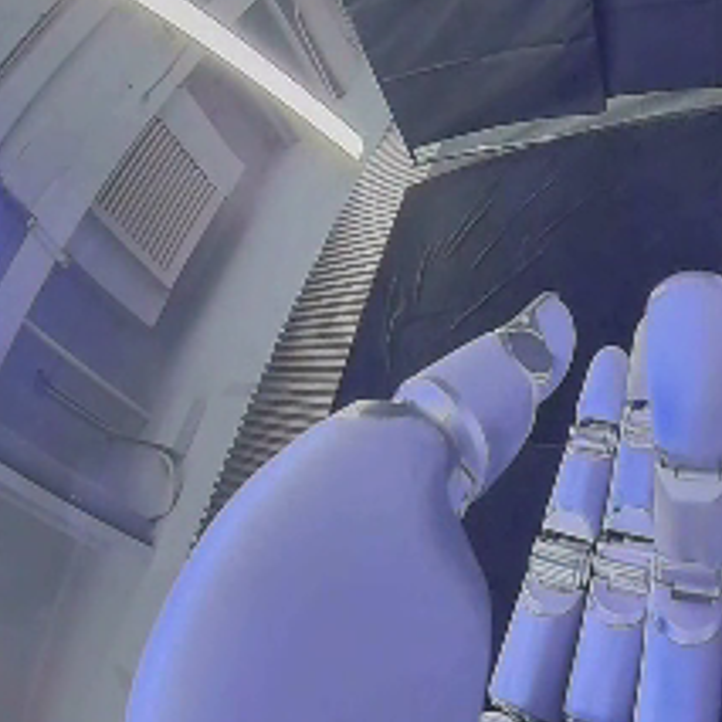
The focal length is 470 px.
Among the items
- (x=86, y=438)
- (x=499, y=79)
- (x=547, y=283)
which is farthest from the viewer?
(x=86, y=438)

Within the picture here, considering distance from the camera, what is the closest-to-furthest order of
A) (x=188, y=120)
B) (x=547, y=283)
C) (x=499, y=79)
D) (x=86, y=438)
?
(x=547, y=283), (x=499, y=79), (x=86, y=438), (x=188, y=120)

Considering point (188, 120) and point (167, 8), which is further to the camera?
point (188, 120)

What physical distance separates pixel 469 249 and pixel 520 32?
46.4cm

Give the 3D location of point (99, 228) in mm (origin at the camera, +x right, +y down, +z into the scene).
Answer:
(-1004, -423, 1655)

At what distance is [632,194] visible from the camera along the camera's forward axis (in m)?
0.870

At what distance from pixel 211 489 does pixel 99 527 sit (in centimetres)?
46.7

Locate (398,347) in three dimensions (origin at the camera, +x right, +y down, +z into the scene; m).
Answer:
(0.088, -0.027, 1.105)

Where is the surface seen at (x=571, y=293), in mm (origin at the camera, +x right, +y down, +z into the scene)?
(410, -119, 850)

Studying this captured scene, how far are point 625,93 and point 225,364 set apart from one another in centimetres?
151.5

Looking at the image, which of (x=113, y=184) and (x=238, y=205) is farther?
(x=238, y=205)

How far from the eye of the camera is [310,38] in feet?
8.028

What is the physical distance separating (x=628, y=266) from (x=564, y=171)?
1.119 feet

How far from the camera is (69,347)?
5.152ft

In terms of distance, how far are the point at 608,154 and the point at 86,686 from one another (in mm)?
2095

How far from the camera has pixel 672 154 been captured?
85.1 cm

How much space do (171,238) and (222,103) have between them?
599mm

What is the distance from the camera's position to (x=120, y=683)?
4.239ft

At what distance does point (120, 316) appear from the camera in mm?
1714

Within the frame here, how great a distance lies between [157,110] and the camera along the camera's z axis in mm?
1667

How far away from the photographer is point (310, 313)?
1.472 metres

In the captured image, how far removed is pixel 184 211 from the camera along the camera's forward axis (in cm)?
190.7
